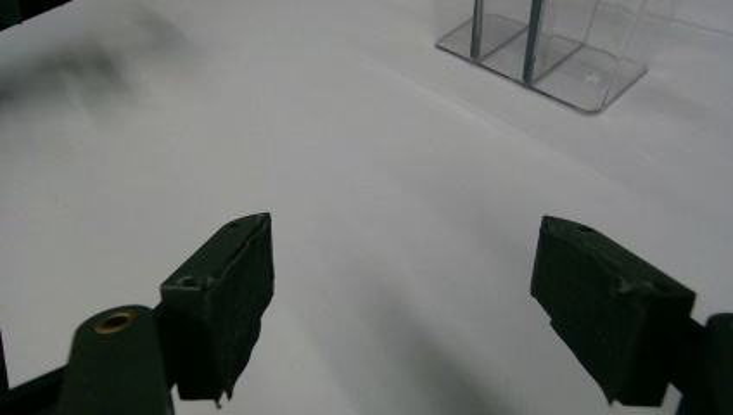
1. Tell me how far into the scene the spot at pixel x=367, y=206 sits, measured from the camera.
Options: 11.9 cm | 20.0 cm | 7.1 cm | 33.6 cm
20.0 cm
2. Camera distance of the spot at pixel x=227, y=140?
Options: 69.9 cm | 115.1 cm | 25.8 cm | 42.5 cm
25.8 cm
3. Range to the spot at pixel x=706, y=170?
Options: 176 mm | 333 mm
176 mm
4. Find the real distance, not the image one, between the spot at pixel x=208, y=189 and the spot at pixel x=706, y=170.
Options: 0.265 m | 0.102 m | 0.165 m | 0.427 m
0.265 m
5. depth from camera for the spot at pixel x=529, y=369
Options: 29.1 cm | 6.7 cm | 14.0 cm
14.0 cm
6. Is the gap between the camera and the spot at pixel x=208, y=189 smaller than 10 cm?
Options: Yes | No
No
